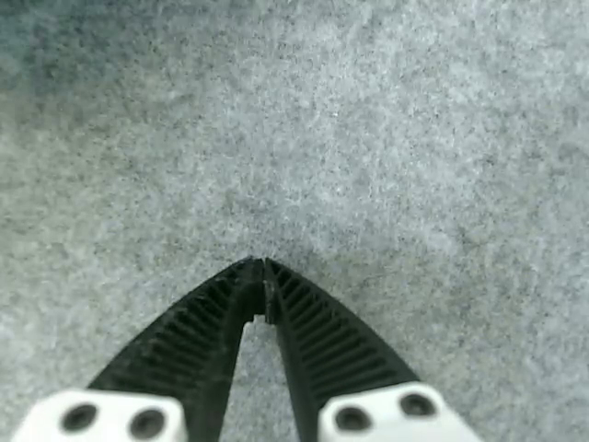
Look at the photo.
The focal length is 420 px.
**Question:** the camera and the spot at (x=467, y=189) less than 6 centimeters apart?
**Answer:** Nope.

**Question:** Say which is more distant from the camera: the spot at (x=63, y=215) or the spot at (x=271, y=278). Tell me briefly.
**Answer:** The spot at (x=63, y=215) is more distant.

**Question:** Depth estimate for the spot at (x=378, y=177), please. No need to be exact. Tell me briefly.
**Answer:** 15 centimeters or so.

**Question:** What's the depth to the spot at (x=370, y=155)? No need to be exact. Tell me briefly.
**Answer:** Approximately 15 centimeters.

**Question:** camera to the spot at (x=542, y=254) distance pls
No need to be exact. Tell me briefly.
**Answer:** 15 centimeters or so.

